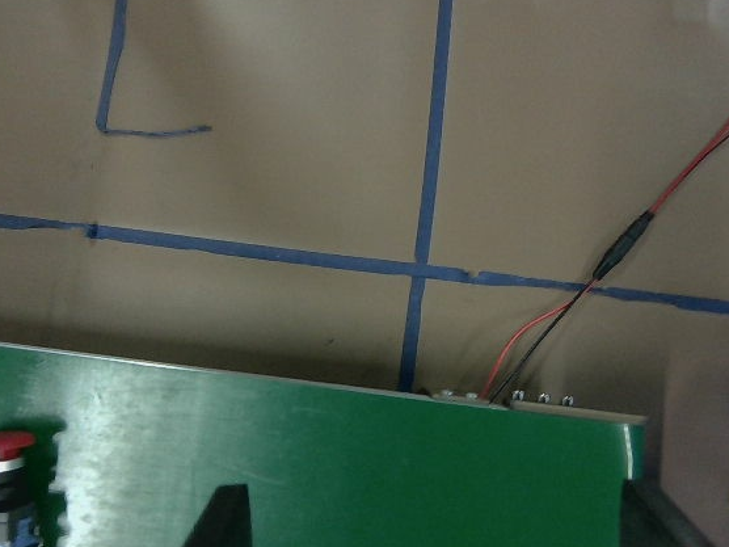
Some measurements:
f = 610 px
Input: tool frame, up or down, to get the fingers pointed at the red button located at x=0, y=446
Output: down
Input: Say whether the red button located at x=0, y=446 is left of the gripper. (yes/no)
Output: Yes.
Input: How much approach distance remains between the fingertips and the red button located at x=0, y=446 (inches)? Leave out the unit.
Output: 6.8
